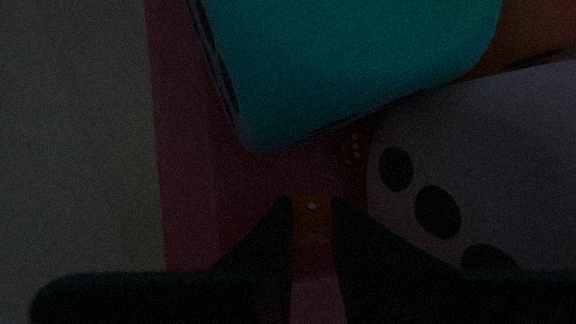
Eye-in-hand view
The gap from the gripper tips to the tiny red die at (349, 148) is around 1.9 in.
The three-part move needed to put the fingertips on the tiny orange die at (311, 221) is 0.1 in left, 0.1 in down and 0.2 in back.
